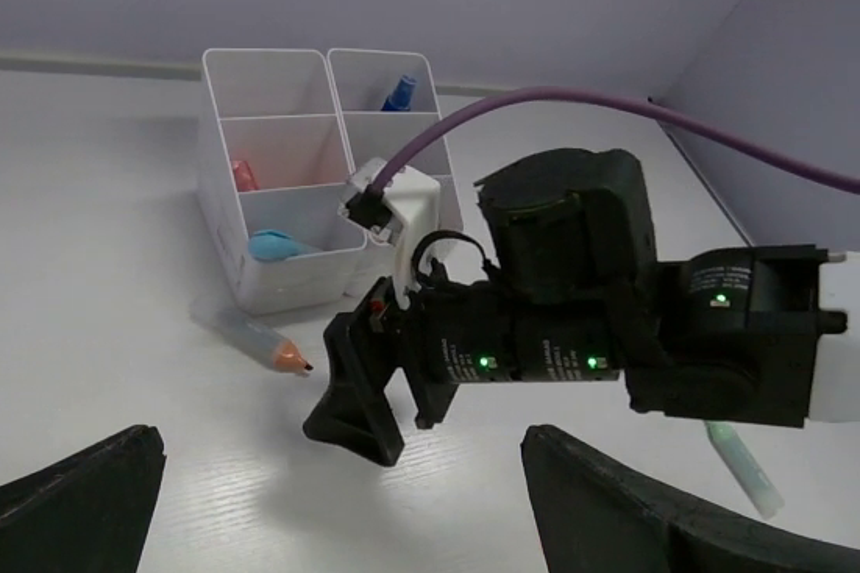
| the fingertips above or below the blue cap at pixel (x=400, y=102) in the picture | below |
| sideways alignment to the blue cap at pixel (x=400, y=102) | right by 3.6 centimeters |
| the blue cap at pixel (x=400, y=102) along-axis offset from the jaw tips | 40.6 centimeters |
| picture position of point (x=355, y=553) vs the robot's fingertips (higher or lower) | lower |
